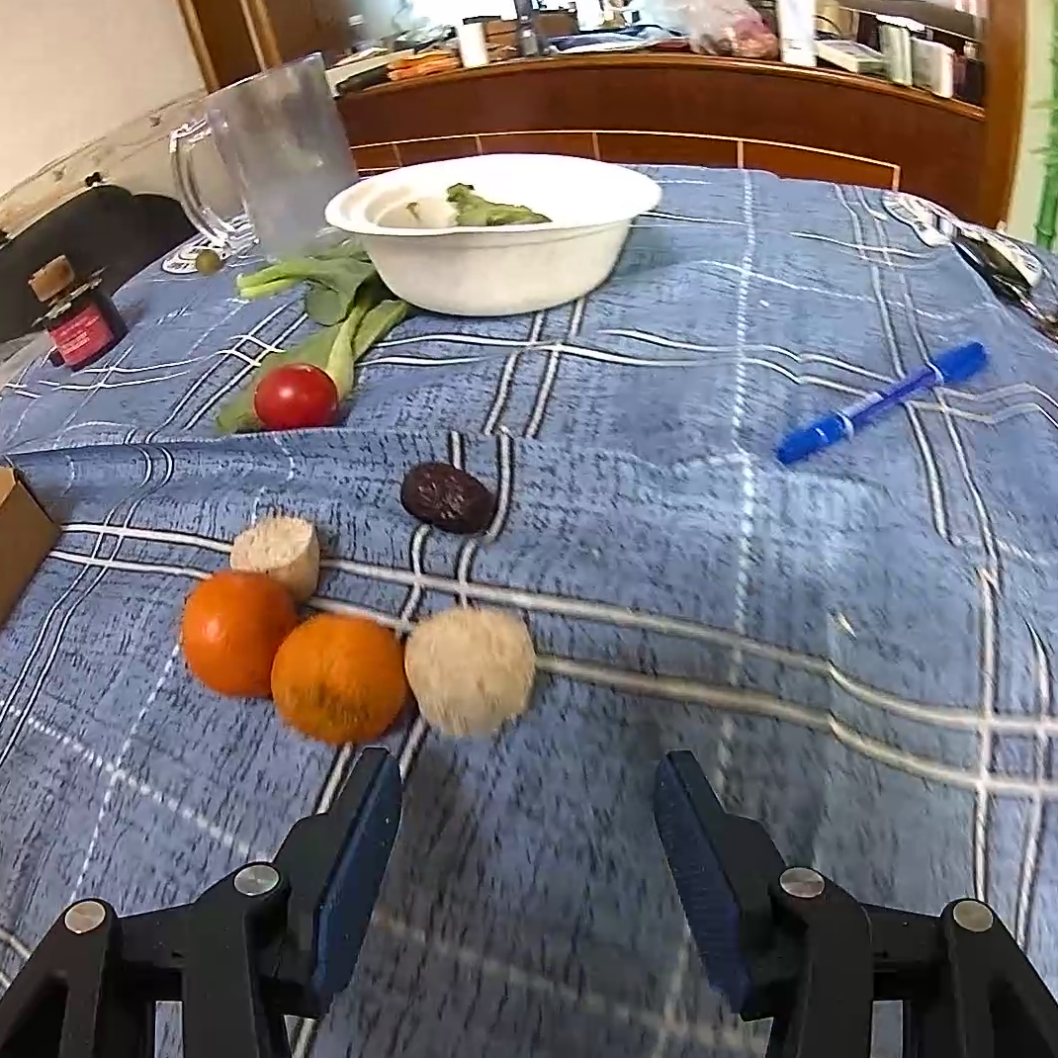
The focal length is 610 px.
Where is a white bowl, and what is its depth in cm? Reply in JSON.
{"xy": [494, 259], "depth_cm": 21.1}
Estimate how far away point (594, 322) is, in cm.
23.6
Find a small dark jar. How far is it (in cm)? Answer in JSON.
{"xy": [79, 323], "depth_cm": 32.5}
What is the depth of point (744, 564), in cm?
15.4
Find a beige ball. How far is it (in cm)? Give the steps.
Pixel: (472, 671)
Edges: (470, 606), (470, 738)
Span in pixels = 738 - 606 = 132 px
Real span ~ 3.0 cm
Depth = focal length * real span / span in pixels = 610 * 3.0 / 132 = 13.9 cm
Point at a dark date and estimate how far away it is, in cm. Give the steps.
Pixel: (447, 496)
Edges: (434, 527), (463, 470)
Span in pixels = sqrt((463 - 434)**2 + (527 - 470)**2) = 64 px
Real span ~ 1.9 cm
Depth = focal length * real span / span in pixels = 610 * 1.9 / 64 = 18.1 cm
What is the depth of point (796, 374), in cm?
20.0
